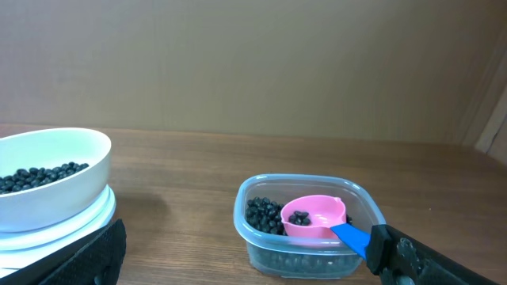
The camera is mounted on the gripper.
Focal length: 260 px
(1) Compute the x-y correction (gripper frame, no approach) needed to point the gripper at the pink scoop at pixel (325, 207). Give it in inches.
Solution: 3.6 in to the right / 5.3 in down
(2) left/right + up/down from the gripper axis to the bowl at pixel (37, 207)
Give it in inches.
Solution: 8.5 in to the left / 3.7 in down
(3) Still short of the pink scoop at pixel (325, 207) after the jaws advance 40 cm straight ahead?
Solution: no
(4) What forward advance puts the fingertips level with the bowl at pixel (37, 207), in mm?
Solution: about 133 mm
